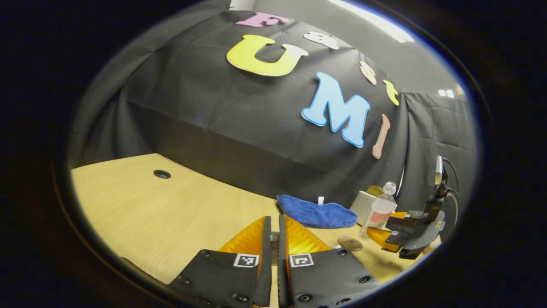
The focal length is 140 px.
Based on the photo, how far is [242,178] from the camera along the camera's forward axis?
50.6 centimetres

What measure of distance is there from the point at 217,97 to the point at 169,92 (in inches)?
9.00

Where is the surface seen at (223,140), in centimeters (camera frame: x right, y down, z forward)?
(-18.2, -7.6, 47.0)

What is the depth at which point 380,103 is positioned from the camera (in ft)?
2.037

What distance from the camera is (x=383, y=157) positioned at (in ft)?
2.112

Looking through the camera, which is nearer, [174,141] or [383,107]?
[174,141]

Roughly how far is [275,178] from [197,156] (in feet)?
1.044

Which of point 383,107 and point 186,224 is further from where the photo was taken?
point 383,107

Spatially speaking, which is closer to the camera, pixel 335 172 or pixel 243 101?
pixel 243 101

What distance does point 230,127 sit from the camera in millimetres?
469

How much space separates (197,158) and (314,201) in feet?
1.768

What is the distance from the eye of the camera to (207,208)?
0.896 feet

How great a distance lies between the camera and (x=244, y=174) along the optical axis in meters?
0.505

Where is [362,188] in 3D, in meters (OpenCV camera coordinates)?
(0.491, 0.188, 0.625)

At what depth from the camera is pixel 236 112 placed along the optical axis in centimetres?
46.7

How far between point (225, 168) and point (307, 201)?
35.6cm

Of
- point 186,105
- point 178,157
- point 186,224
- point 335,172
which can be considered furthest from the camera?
point 335,172

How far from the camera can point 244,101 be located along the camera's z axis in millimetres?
469

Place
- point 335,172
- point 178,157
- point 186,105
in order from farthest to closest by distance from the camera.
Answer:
1. point 335,172
2. point 178,157
3. point 186,105

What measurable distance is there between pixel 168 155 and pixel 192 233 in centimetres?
43.1

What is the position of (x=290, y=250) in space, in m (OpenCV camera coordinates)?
(0.012, 0.071, 0.073)

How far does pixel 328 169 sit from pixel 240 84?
54.7 cm

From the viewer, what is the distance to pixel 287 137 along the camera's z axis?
520 millimetres
